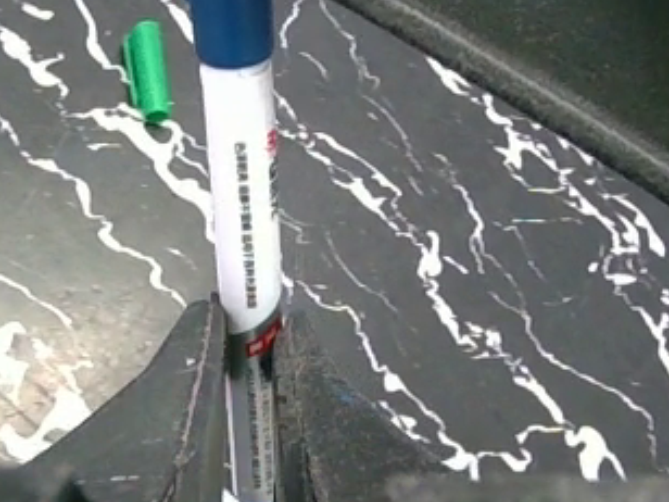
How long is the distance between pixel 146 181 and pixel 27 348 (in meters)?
0.08

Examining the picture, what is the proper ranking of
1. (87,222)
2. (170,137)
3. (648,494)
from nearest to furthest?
(648,494), (87,222), (170,137)

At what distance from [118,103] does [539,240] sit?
0.19 metres

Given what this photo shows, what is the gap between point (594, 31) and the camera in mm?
101

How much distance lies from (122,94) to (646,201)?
0.26m

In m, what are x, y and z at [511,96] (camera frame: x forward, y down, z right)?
(0.099, -0.018, 0.020)

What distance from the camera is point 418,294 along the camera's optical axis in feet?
1.15

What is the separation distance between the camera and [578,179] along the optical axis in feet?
1.36

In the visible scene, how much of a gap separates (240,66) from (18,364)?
193 millimetres

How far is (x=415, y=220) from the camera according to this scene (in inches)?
14.33

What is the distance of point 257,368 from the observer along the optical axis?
5.58 inches

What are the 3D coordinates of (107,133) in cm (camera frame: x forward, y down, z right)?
(31.7, -4.5, -8.6)

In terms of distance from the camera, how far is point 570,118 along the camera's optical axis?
9.8cm

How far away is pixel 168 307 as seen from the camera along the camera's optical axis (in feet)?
0.99

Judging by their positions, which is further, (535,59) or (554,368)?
(554,368)

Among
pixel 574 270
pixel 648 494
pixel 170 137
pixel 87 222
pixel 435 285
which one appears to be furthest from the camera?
pixel 574 270

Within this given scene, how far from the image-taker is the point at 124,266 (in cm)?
30.0

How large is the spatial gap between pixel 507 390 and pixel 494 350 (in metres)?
0.02

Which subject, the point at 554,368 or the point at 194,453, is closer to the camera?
the point at 194,453

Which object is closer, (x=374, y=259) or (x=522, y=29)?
(x=522, y=29)

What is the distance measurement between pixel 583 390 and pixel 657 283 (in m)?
0.08

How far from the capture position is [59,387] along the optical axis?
0.27 m

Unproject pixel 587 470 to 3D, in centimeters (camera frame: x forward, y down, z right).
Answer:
(35.1, 8.7, 10.0)
